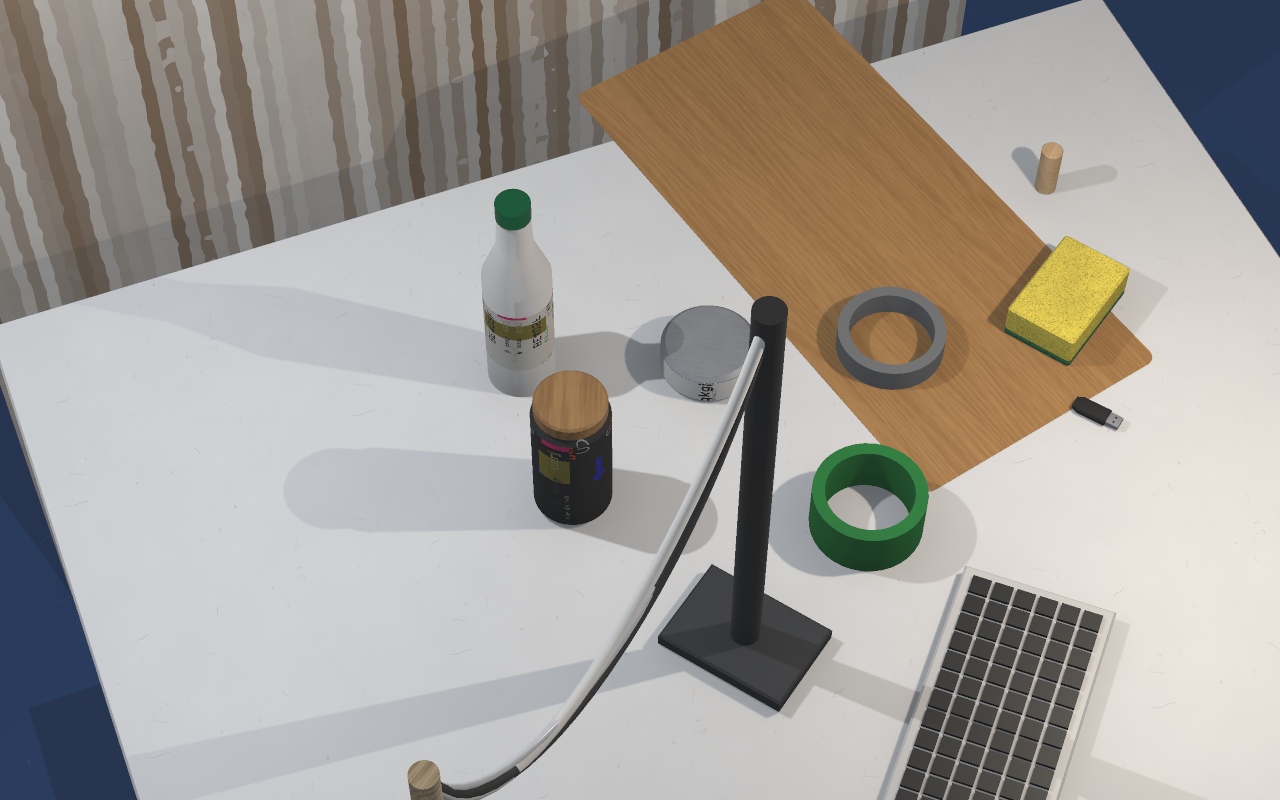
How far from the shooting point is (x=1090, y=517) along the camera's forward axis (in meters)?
2.202

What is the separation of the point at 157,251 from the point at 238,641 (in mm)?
711

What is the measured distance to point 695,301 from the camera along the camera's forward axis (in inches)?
91.85

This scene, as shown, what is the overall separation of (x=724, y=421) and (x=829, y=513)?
1.232 feet

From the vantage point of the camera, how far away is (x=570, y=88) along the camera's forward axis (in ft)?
9.080

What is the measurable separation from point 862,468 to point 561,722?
0.514 m

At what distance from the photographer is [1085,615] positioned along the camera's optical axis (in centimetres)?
212.7

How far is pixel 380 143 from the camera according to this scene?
8.924ft

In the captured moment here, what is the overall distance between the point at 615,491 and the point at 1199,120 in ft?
5.467

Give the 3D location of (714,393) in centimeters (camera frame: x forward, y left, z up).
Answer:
(225.6, -6.5, 0.6)

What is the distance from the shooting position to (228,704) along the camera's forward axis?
82.48 inches

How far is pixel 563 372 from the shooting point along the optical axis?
2.112 meters

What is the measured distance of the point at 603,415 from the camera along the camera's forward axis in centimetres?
209.0

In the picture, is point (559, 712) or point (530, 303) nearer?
point (559, 712)

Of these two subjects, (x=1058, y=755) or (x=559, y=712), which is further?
(x=1058, y=755)

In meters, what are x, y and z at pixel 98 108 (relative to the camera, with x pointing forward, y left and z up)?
(2.522, 0.528, 0.284)

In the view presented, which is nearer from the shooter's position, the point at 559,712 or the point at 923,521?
the point at 559,712

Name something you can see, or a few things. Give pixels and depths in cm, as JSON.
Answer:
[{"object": "USB stick", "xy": [1096, 412], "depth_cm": 225.4}, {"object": "sponge", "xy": [1066, 300], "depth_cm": 229.0}]
